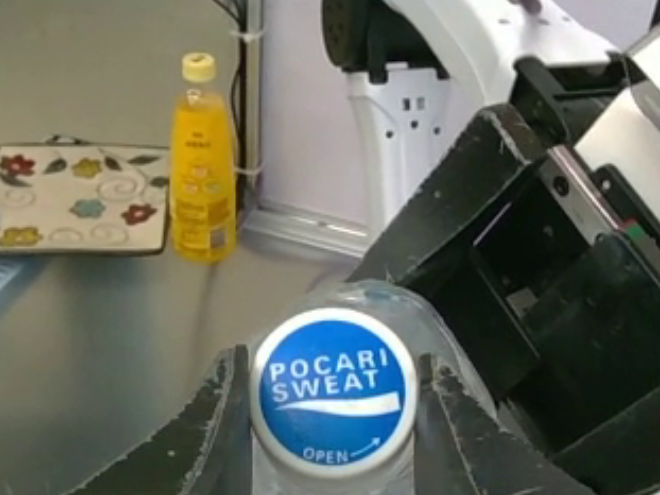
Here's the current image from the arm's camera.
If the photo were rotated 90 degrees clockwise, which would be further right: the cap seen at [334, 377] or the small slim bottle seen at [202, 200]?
the small slim bottle
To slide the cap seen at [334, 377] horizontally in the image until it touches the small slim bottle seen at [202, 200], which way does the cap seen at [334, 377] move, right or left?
left
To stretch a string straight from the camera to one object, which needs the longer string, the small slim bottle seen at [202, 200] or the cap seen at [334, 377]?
the small slim bottle
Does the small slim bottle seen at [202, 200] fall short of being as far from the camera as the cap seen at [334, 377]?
no
